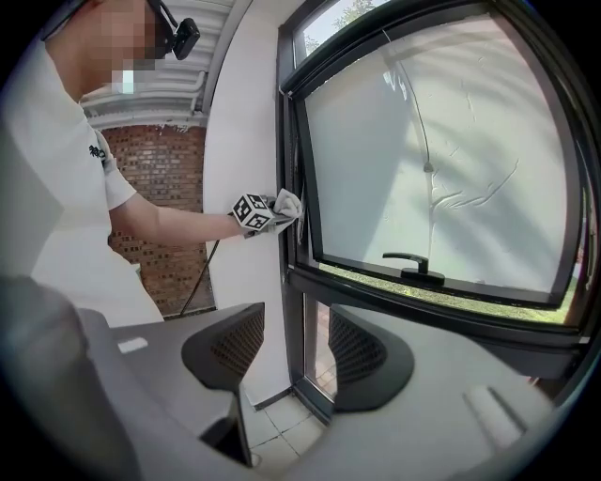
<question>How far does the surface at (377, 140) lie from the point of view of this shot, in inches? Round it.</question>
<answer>13 in</answer>
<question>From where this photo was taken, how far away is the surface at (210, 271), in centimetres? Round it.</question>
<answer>39 cm</answer>
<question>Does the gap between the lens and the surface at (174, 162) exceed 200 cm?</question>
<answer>nope</answer>
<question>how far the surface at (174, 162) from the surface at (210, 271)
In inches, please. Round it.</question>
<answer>62 in</answer>
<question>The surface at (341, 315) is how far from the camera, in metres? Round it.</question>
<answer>0.09 m</answer>
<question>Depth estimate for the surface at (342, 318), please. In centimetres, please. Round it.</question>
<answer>9 cm</answer>
